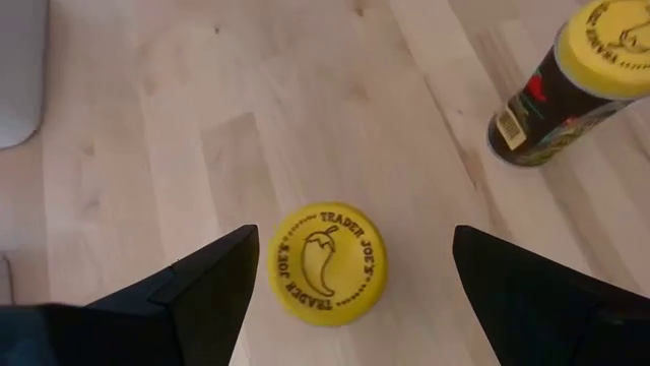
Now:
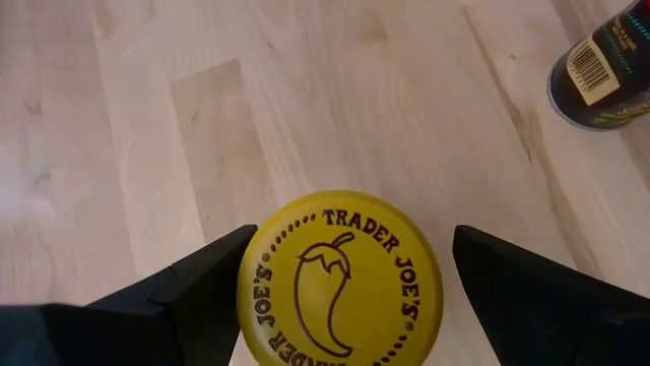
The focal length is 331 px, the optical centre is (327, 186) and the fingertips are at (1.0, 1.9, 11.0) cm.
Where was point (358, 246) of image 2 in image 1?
[340, 233]
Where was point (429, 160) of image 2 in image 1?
[398, 186]
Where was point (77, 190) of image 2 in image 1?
[120, 213]
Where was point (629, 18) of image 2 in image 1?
[521, 96]
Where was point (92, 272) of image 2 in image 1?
[130, 272]
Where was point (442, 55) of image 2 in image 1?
[408, 110]
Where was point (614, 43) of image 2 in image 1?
[518, 110]
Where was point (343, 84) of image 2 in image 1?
[335, 131]
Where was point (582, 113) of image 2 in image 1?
[509, 154]
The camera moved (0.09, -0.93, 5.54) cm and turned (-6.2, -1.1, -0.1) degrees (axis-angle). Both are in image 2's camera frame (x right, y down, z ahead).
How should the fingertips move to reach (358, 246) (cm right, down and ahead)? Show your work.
Same point in image 1: (340, 233)
Lens distortion: small
Corrected for the turn = (340, 233) rotated by (6.2, 1.1, 0.1) degrees = (346, 197)
Shift in y = 197 - 246 = -49 px
Pixels from centre = 197 - 186 = 11 px
Depth = (focal length * move down - pixels from centre * move ahead) / shift = (331 * (-0.93) - 11 * 5.54) / (-49) = (-307.83 - 60.94) / (-49) = -368.77 / (-49) = 7.5 cm
Right of the camera = (x - centre x) * depth / focal length = (358 - 327) * 7.5 / 331 = 0.7 cm
Down from the camera = (y - centre y) * depth / focal length = (246 - 186) * 7.5 / 331 = 1.4 cm
Offset = (right, down, depth) - fingertips = (0.7, 1.4, 7.5) - (1.0, 1.9, 11.0) = (-0.3, -0.5, -3.5) cm
If I closed now, would that point be between the fingertips? maybe
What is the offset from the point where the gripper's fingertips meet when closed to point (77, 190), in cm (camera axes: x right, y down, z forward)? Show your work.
Same point in image 1: (120, 213)
Lens distortion: small
Corrected for the turn = (120, 213) rotated by (6.2, 1.1, 0.1) degrees = (129, 177)
Shift in x = 129 - 77 = 52 px
Pixels from centre = 129 - 327 = -198 px
Depth = (focal length * move right - pixels from centre * move ahead) / shift = (331 * 0.09 - (-198) * 5.54) / 52 = (29.79 - (-1096.92)) / 52 = 1126.71 / 52 = 21.7 cm
Right of the camera: about -16.7 cm
Down from the camera: about 0.3 cm
Offset = (right, down, depth) - fingertips = (-16.7, 0.3, 21.7) - (1.0, 1.9, 11.0) = (-17.7, -1.6, 10.7) cm
If I closed now, would that point be between the fingertips? no
